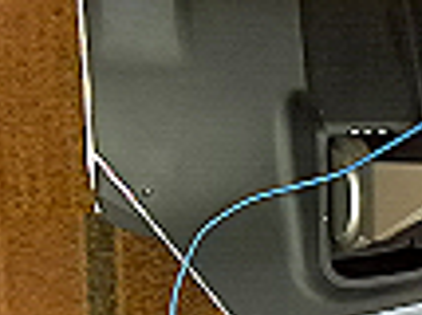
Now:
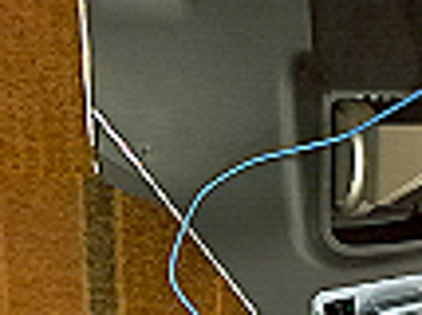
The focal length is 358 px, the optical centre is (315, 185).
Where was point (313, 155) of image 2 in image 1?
[308, 193]
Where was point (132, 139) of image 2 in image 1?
[131, 182]
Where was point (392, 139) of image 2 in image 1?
[386, 178]
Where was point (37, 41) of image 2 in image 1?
[41, 84]
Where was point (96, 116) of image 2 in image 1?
[96, 159]
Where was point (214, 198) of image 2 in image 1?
[214, 237]
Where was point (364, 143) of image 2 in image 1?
[360, 180]
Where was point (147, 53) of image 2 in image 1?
[147, 97]
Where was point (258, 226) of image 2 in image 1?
[257, 262]
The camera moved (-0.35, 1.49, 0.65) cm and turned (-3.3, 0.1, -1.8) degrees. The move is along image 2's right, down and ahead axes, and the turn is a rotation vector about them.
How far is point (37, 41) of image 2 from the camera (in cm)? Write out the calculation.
Same point in image 1: (41, 84)
Lens distortion: small
With the camera's turn undone = (41, 84) rotated by (3.3, -0.1, 1.8) degrees = (39, 52)
Disparity in y = 52 − 41 = 11 px
Pixels from centre = 52 − 185 = -133 px
Depth = (focal length × move down − pixels from centre × move ahead) ÷ disparity = (358 × 1.49 − (-133) × 0.65) ÷ 11 = (533.42 − (-86.45)) ÷ 11 = 619.87 ÷ 11 = 56.4 cm
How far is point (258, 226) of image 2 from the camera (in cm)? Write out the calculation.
Same point in image 1: (257, 262)
Lens distortion: small
With the camera's turn undone = (257, 262) rotated by (3.3, -0.1, 1.8) degrees = (255, 239)
Disparity in y = 239 − 226 = 13 px
Pixels from centre = 239 − 185 = 54 px
Depth = (focal length × move down − pixels from centre × move ahead) ÷ disparity = (358 × 1.49 − 54 × 0.65) ÷ 13 = (533.42 − 35.1) ÷ 13 = 498.32 ÷ 13 = 38.3 cm
